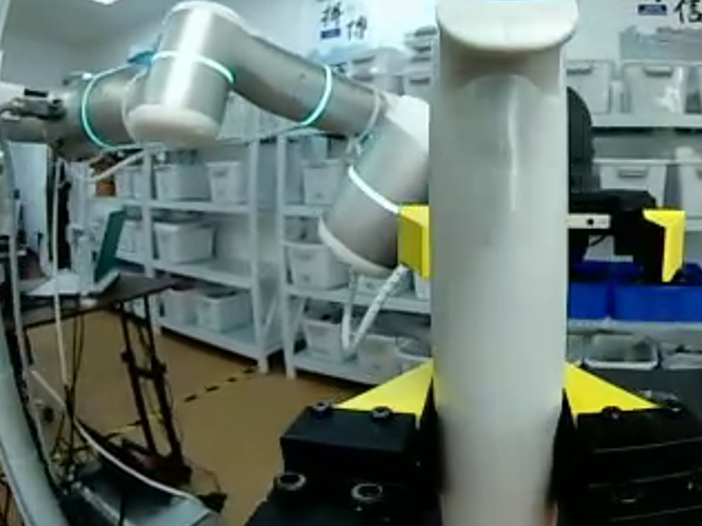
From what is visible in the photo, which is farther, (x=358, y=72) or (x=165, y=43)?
(x=358, y=72)

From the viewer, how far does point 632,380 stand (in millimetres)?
645

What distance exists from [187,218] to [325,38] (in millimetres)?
1723

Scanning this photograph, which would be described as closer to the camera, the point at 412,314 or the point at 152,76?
the point at 152,76

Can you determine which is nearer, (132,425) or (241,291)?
(132,425)

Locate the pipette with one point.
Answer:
(503,302)

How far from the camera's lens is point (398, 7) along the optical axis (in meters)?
2.560

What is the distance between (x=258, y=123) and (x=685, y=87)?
2200 millimetres

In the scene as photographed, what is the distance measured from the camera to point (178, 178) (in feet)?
9.971

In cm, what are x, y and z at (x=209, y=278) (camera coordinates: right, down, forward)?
(-91.0, 11.7, 290.5)

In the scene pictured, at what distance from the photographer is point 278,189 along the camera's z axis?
2.495 meters

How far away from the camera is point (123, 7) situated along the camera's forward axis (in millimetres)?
3561

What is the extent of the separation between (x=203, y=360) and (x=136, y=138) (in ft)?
8.261

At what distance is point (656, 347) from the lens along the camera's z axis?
5.946 feet

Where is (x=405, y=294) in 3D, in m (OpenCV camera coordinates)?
(0.262, 0.150, 2.280)

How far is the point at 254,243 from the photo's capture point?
2584 mm

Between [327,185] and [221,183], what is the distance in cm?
74.7

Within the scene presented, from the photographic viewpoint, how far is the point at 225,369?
9.042 ft
